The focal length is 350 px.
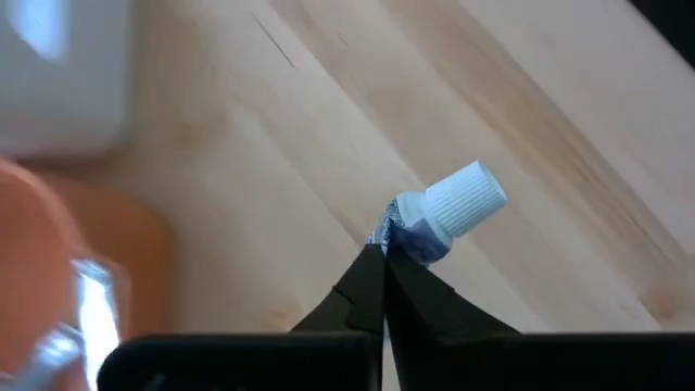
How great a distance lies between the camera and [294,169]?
18.3 centimetres

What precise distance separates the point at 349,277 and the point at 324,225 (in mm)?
100

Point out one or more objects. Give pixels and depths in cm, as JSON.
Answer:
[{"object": "small tube", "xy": [434, 218], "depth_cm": 10.0}]

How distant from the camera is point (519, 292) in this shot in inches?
6.88

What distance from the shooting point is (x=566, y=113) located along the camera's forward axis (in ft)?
0.578

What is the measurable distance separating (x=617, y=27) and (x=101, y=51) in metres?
0.256

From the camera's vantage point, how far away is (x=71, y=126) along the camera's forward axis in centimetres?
16.0

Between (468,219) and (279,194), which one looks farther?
(279,194)

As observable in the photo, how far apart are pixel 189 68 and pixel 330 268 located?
130 mm

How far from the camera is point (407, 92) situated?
181 mm

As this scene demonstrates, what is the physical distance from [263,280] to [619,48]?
0.711 ft

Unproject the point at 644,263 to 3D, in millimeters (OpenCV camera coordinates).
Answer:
(146, 32, 172)

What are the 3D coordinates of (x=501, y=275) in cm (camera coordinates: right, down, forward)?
(7.5, 3.8, 17.5)

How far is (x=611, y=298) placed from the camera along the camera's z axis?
0.566 feet

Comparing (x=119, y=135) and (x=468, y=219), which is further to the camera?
(x=119, y=135)

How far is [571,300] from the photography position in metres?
0.173

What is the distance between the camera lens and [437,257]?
0.104 m
